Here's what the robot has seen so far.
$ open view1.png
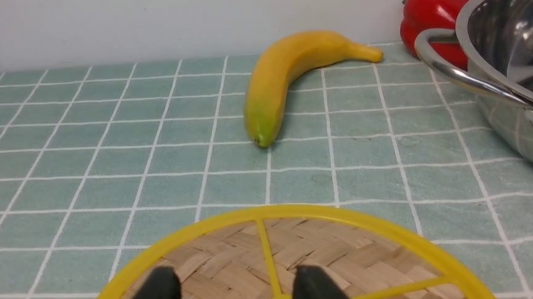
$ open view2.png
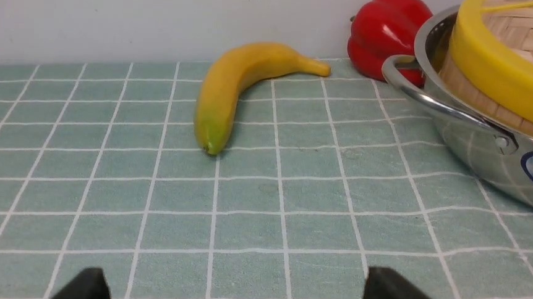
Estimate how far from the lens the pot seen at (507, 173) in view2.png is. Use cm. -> 35.4 cm
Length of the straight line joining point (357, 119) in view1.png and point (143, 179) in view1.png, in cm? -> 16.9 cm
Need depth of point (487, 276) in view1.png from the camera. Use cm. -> 30.6 cm
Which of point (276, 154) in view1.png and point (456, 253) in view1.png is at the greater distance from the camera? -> Point (276, 154) in view1.png
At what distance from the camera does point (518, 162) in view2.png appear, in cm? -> 34.0 cm
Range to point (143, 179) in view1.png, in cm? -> 38.6 cm
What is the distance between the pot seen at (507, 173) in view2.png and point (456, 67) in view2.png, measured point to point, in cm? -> 8.2 cm
